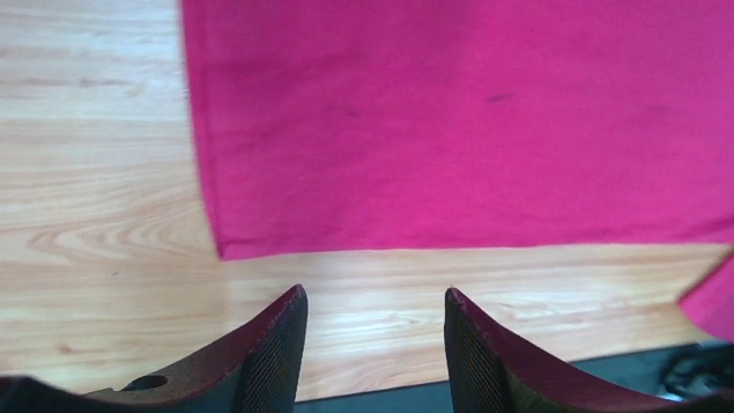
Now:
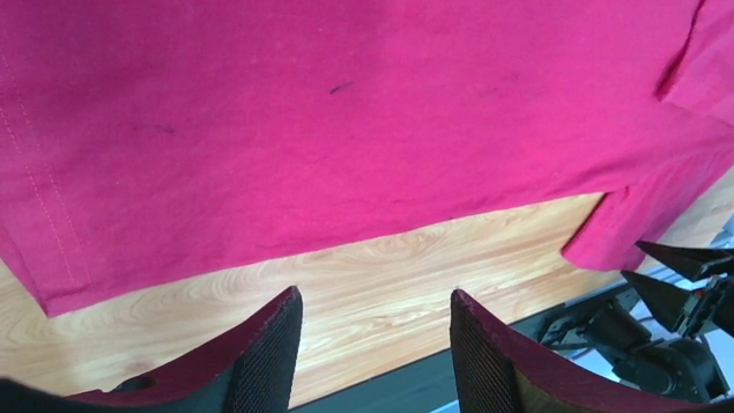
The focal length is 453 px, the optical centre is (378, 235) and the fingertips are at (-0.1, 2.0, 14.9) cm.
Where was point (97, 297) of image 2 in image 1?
[259, 252]
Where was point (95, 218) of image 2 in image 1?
[277, 180]
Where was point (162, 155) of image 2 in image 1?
[343, 135]
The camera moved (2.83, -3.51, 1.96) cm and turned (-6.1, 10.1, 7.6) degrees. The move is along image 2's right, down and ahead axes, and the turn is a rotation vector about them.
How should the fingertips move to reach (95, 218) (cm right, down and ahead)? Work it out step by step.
Same point in image 1: (277, 180)
Lens distortion: small
With the camera's turn undone = (277, 180) rotated by (6.1, -10.1, -7.6) degrees = (176, 146)
Parallax in x = 176 - 95 = 81 px
Pixels from centre = 176 - 378 = -202 px
Depth = (focal length * move right - pixels from centre * move ahead) / parallax = (453 * 2.83 - (-202) * 1.96) / 81 = (1281.99 - (-395.92)) / 81 = 1677.91 / 81 = 20.7 cm
Right of the camera ≈ -13.1 cm
Down from the camera ≈ -0.8 cm
From the fingertips = (right, down, depth) - fingertips = (-13.1, -0.8, 20.7) - (-0.1, 2.0, 14.9) = (-13.0, -2.8, 5.8) cm
Is that point where the fingertips would close? no
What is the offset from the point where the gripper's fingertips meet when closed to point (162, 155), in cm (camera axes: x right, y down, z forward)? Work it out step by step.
Same point in image 1: (343, 135)
Lens distortion: small
With the camera's turn undone = (343, 135) rotated by (6.1, -10.1, -7.6) degrees = (241, 90)
Parallax in x = 241 - 162 = 79 px
Pixels from centre = 241 - 378 = -137 px
Depth = (focal length * move right - pixels from centre * move ahead) / parallax = (453 * 2.83 - (-137) * 1.96) / 79 = (1281.99 - (-268.52)) / 79 = 1550.51 / 79 = 19.6 cm
Right of the camera = (x - centre x) * depth / focal length = (162 - 378) * 19.6 / 453 = -9.3 cm
Down from the camera = (y - centre y) * depth / focal length = (155 - 235) * 19.6 / 453 = -3.5 cm
From the fingertips = (right, down, depth) - fingertips = (-9.3, -3.5, 19.6) - (-0.1, 2.0, 14.9) = (-9.2, -5.5, 4.7) cm
Is that point where the fingertips would close? no
